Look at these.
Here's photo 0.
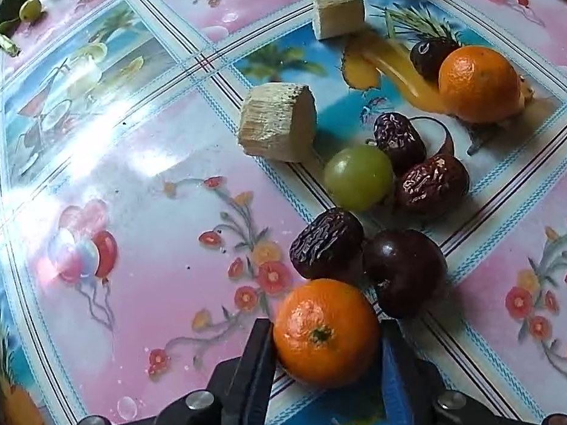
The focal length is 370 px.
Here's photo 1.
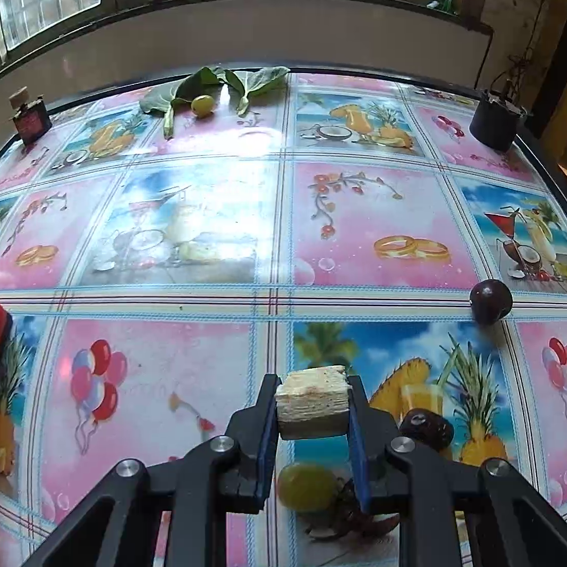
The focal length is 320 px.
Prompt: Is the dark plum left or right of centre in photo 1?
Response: Right

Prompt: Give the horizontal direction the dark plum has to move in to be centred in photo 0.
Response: Left

